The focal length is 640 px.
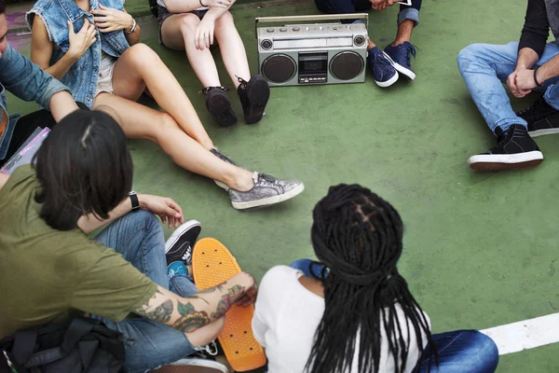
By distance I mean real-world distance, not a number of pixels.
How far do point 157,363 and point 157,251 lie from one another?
41 cm

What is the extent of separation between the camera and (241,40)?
319 centimetres

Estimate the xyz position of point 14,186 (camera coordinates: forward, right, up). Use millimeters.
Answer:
(1640, -683, 1)

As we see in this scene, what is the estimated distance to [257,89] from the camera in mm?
2729

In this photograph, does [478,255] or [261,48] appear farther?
[261,48]

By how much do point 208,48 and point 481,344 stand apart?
5.87 feet

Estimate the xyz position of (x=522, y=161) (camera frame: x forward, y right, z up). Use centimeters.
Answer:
(258, 98, 10)

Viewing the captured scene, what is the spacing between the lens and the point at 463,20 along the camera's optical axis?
3490 mm

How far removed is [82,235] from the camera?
159cm

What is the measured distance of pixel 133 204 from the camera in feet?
6.97

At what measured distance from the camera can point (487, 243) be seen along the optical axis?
7.85 feet

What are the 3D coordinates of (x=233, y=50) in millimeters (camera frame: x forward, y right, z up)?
(2906, -211, 619)

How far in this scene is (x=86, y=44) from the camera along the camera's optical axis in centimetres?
256

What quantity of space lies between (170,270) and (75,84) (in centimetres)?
97

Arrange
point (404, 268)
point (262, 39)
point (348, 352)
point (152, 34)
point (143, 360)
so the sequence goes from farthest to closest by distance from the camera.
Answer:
point (152, 34)
point (262, 39)
point (404, 268)
point (143, 360)
point (348, 352)

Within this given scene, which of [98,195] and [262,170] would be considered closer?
[98,195]

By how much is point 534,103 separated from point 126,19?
1.85 meters

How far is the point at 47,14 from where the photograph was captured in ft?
8.15

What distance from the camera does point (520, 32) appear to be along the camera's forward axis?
3.37m

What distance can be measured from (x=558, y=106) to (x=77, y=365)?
220 centimetres

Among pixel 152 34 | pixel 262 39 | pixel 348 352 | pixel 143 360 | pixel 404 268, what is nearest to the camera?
pixel 348 352

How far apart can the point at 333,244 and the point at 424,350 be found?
495mm

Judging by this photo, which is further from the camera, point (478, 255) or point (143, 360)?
point (478, 255)
